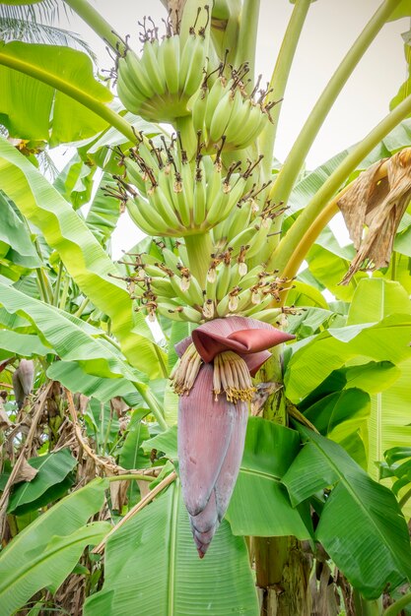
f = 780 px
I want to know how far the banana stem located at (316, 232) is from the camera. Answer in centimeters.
142.7 centimeters

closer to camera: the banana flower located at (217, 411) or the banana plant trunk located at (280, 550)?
The banana flower

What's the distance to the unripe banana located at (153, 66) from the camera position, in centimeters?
117.7 centimeters

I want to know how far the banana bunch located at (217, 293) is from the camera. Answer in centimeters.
113.4 centimeters

